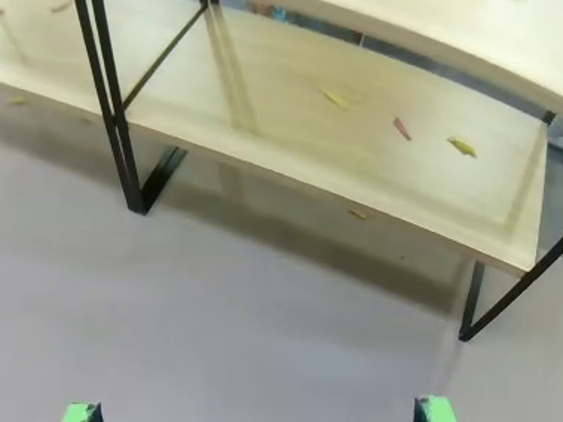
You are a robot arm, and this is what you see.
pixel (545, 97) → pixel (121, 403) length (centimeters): 46
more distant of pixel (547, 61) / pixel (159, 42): pixel (159, 42)
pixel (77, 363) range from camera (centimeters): 51
